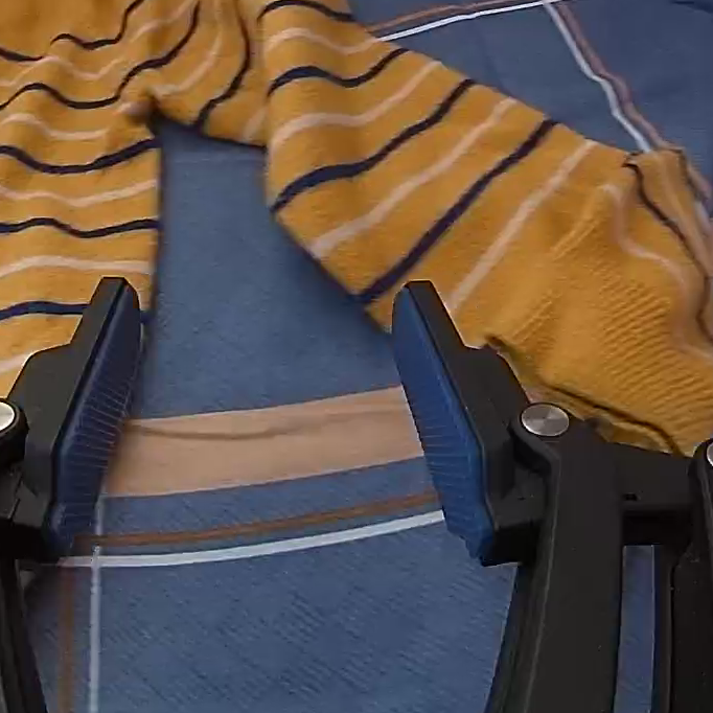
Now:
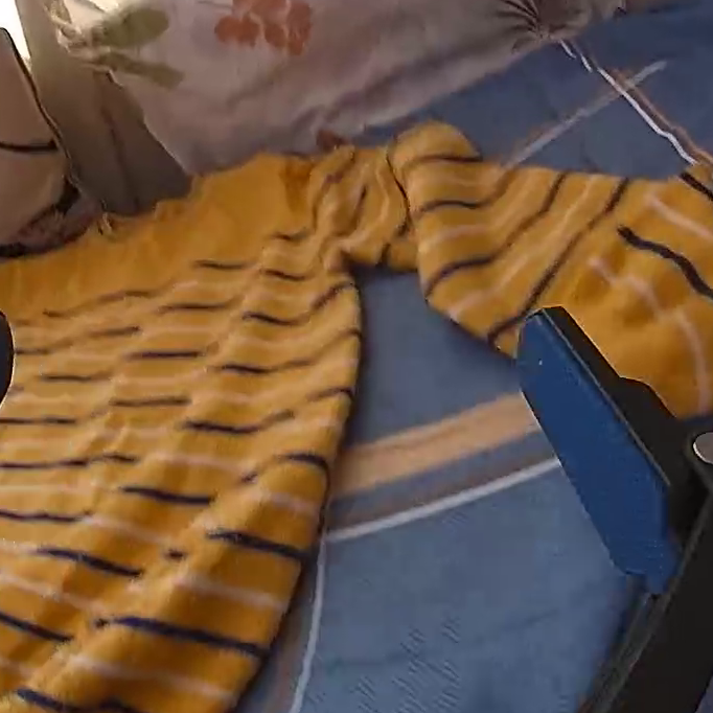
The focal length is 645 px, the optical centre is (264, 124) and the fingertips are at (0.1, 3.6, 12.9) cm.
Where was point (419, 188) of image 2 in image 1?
[285, 43]
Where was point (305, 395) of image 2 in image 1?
[74, 294]
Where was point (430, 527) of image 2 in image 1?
[254, 576]
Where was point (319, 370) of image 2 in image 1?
[97, 265]
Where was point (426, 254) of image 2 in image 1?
[283, 142]
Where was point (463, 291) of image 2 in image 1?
[334, 215]
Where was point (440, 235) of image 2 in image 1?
[306, 120]
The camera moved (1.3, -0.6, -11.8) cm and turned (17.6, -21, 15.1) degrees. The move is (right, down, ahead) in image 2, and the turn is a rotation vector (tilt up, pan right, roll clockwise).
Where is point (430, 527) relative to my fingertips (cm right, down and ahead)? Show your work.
Same point in image 1: (254, 576)
Lens distortion: significant, but it mostly cancels in the depth
With the camera's turn undone = (254, 576) rotated by (-17.6, 21, -15.1) degrees = (767, 1004)
Parallax in y = 1004 - 527 = 477 px
Pixels from centre = 1004 - 124 = 880 px
Depth = (focal length * move down - pixels from centre * move ahead) / parallax = (645 * (-0.6) - 880 * (-11.8)) / 477 = (-387 - (-10384)) / 477 = 9997 / 477 = 21.0 cm
Right of the camera ≈ 6.5 cm
Down from the camera ≈ 15.8 cm
From the fingertips = (right, down, depth) - fingertips = (6.5, 15.8, 21.0) - (0.1, 3.6, 12.9) = (6.4, 12.2, 8.1) cm
Between the fingers? no
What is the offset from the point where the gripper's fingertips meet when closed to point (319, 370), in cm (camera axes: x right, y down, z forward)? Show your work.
Same point in image 1: (97, 265)
Lens distortion: small
With the camera's turn undone = (97, 265) rotated by (-17.6, 21, -15.1) degrees = (407, 503)
Parallax in y = 503 - 370 = 133 px
Pixels from centre = 503 - 124 = 379 px
Depth = (focal length * move down - pixels from centre * move ahead) / parallax = (645 * (-0.6) - 379 * (-11.8)) / 133 = (-387 - (-4472.2)) / 133 = 4085.2 / 133 = 30.7 cm
Right of the camera ≈ 2.8 cm
Down from the camera ≈ 12.4 cm
From the fingertips = (right, down, depth) - fingertips = (2.8, 12.4, 30.7) - (0.1, 3.6, 12.9) = (2.7, 8.8, 17.8) cm
Between the fingers? no
